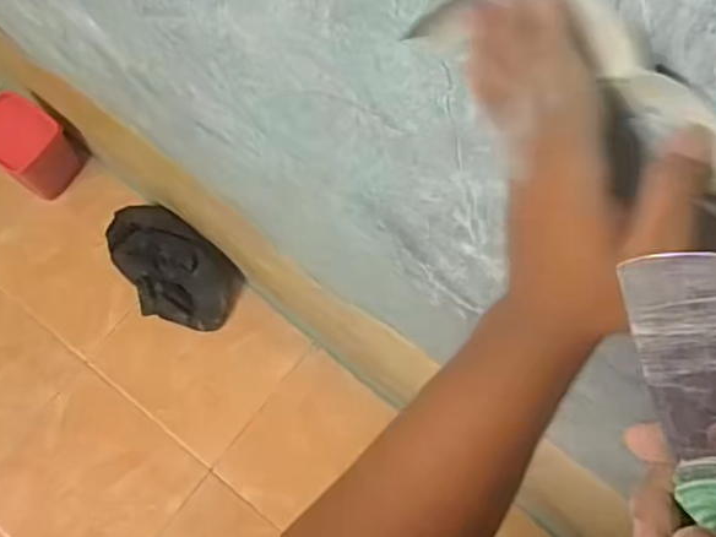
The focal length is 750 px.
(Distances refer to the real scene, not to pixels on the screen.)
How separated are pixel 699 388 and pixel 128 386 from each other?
1237 millimetres

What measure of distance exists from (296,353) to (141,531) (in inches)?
15.88

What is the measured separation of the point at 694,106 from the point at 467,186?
19.7 cm

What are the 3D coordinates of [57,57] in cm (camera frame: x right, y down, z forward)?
(-39.7, -27.9, 97.6)

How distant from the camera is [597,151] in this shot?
31.7cm

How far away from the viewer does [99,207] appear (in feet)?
4.530

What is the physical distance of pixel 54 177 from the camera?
54.68 inches

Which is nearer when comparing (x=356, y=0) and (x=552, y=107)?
(x=552, y=107)

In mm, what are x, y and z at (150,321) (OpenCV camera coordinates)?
(-380, 98, 1358)

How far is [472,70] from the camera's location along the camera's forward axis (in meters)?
0.350

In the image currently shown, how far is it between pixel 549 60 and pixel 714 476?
0.165 meters

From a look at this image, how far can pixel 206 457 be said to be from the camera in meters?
1.319

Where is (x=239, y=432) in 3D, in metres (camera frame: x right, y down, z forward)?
(-0.211, 0.291, 1.329)

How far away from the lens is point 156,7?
58.9 cm

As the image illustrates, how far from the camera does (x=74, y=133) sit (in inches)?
54.93

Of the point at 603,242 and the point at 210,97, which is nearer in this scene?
the point at 603,242

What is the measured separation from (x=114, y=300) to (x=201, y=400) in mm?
242

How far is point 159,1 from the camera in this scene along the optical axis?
22.57 inches

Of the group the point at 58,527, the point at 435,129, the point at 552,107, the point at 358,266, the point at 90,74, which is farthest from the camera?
the point at 58,527

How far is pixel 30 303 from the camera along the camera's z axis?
4.415ft

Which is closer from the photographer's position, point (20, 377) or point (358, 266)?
point (358, 266)

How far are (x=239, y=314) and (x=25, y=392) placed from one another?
406 mm

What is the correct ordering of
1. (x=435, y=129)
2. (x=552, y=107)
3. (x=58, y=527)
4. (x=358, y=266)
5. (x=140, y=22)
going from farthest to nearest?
(x=58, y=527)
(x=358, y=266)
(x=140, y=22)
(x=435, y=129)
(x=552, y=107)
